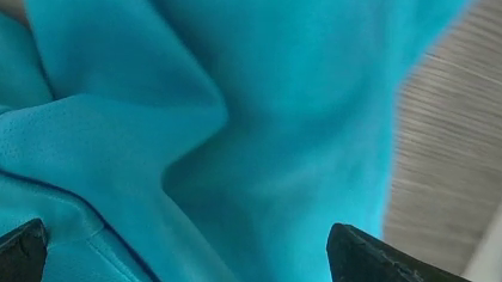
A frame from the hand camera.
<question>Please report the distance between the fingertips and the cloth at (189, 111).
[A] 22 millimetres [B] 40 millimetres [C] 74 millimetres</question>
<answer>[B]</answer>
